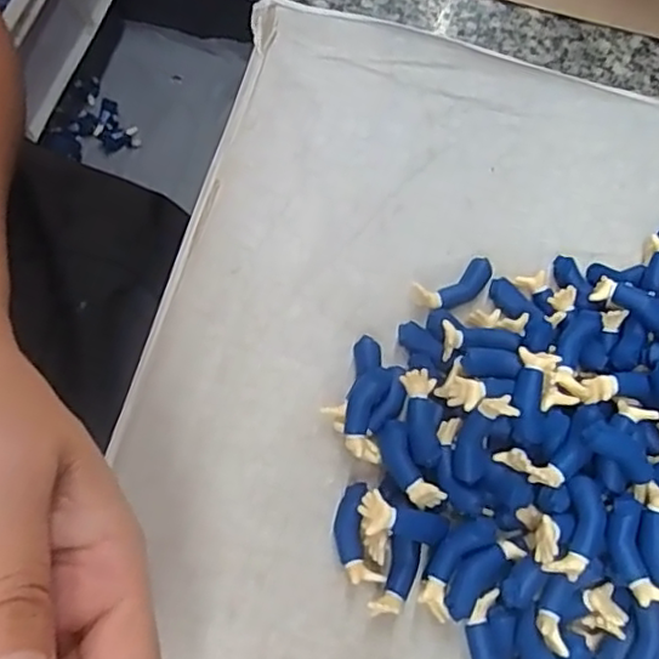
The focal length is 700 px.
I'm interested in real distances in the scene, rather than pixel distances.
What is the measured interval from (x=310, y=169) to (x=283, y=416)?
9.2 cm

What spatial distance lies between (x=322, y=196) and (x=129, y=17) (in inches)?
39.72

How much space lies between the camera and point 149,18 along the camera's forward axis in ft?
3.606

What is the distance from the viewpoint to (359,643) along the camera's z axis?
0.216 m

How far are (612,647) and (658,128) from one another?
0.184m

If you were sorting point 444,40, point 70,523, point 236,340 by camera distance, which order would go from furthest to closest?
1. point 444,40
2. point 236,340
3. point 70,523

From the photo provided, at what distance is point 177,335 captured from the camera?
9.62 inches

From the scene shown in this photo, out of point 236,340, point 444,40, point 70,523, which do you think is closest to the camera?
point 70,523

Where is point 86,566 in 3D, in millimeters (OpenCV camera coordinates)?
(-55, 54, 177)

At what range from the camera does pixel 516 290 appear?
238 millimetres

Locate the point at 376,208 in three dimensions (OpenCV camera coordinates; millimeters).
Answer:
(19, -46, 254)

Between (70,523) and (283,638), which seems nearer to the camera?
(70,523)

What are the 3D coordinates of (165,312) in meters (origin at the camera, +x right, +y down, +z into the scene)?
(-0.055, -0.007, 0.250)

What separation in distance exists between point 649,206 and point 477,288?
0.076 m

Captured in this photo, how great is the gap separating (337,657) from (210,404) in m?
0.085

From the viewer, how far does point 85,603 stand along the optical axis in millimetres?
175

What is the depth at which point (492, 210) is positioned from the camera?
0.255m

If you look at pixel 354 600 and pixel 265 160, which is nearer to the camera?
pixel 354 600

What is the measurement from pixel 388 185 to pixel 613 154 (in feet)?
0.286

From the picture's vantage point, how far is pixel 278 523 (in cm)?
22.5

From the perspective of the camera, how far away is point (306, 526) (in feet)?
0.738

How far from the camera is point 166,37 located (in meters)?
1.119

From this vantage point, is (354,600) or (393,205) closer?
(354,600)
